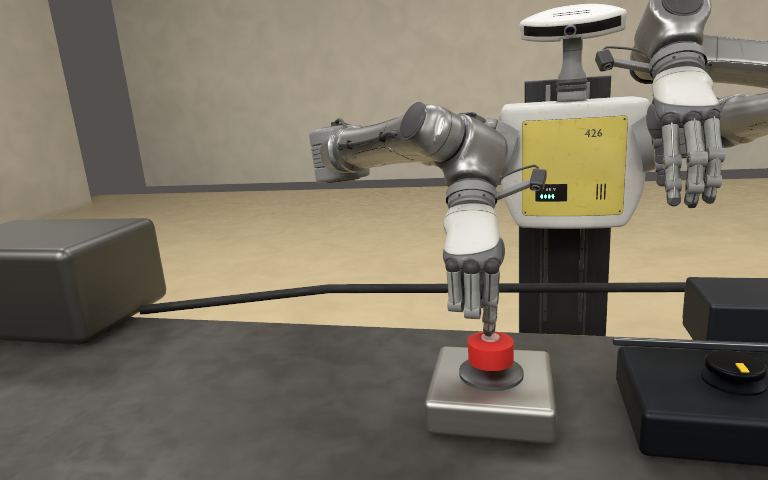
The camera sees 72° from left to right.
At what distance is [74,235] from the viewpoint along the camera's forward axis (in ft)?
3.247

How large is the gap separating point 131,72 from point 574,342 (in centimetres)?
918.2

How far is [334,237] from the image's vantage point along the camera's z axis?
4.889m

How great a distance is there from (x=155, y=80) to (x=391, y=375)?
348.23 inches

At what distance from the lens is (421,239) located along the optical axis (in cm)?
462.3

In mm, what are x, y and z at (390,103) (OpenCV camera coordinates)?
(93, -1951, 7621)

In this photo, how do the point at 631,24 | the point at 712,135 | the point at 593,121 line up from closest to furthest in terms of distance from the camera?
the point at 712,135 → the point at 593,121 → the point at 631,24

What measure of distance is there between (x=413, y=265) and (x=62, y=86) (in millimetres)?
5926

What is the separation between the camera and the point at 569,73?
1.162 metres

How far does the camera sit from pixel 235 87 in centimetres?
810.6

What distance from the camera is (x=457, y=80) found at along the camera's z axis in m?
7.320

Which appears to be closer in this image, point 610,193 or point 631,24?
point 610,193

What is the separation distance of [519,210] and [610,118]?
0.272 meters

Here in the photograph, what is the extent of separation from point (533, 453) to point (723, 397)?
21.2cm

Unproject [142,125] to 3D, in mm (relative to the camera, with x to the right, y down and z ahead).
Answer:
(-3921, -1859, 8660)

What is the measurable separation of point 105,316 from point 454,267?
0.704 m

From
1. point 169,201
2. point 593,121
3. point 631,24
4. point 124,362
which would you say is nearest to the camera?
point 124,362

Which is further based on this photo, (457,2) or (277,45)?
(277,45)

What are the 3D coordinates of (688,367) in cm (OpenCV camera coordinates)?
(36.5, 15.3, 63.9)

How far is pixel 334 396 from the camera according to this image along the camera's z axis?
73.1 cm

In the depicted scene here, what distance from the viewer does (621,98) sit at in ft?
3.852

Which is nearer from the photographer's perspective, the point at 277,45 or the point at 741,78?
the point at 741,78

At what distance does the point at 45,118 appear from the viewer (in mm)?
6843
